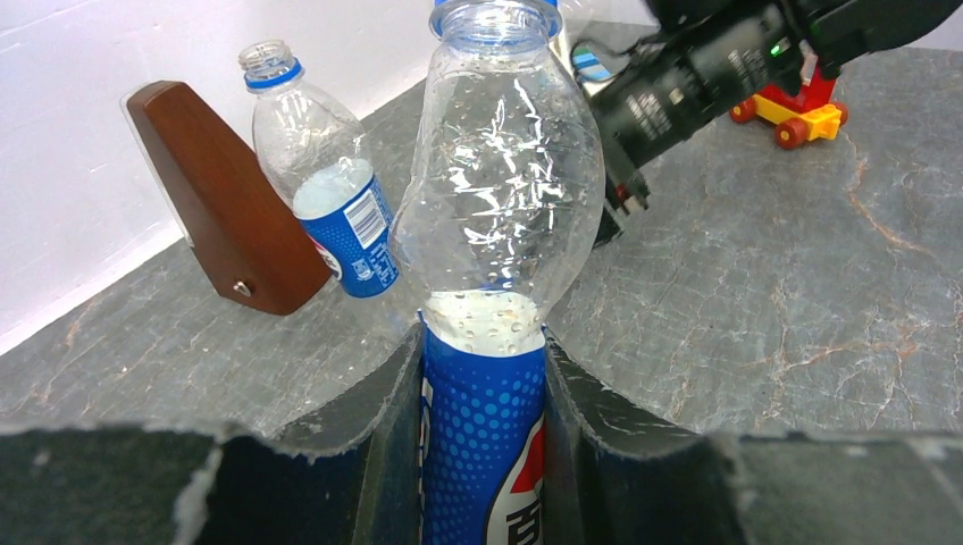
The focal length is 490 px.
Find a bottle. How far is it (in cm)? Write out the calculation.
Position in the image: (496, 221)
Opposite edges: (394, 255), (567, 286)
Apparent size = √((567 − 394)² + (286 − 255)²) = 176 px
Actual size ≈ 3.6 cm
Distance from the camera = focal length × actual size / apparent size = 490 × 3.6 / 176 = 10.0 cm
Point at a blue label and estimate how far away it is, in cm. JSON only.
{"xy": [349, 233], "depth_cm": 31.3}
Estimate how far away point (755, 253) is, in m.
0.392
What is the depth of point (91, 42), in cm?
48.5
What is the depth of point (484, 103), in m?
0.097
